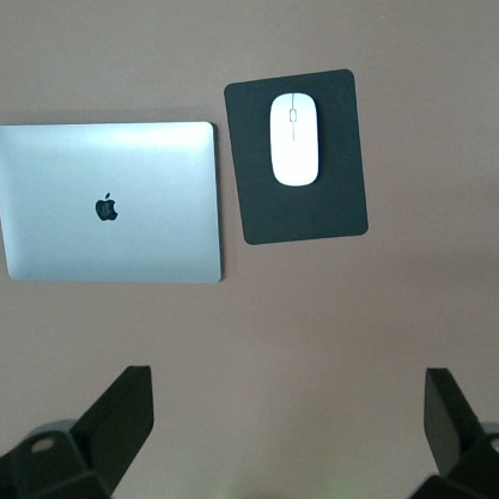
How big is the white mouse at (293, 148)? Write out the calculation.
Physical size ≈ 11.4 cm
Edge pixels: (293, 92), (293, 186)
Size in pixels = 186 - 92 = 94 px
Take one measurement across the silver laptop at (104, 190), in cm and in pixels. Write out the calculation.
Physical size ≈ 21.1 cm
Edge pixels: (104, 125), (106, 280)
Size in pixels = √((106 - 104)² + (280 - 125)²) = 155 px
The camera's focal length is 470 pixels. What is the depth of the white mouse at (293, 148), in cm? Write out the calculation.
Distance = focal length · physical size / size in pixels = 470 · 11.4 / 94 = 57.0 cm
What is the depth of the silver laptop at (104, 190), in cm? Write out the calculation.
Distance = focal length · physical size / size in pixels = 470 · 21.1 / 155 = 64.0 cm
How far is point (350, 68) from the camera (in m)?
0.573
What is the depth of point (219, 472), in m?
0.686
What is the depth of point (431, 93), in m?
0.571
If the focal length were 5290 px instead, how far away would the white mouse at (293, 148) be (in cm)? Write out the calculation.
Distance = focal length · physical size / size in pixels = 5290 · 11.4 / 94 = 641.6 cm
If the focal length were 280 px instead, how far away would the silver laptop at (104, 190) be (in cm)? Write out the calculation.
Distance = focal length · physical size / size in pixels = 280 · 21.1 / 155 = 38.1 cm
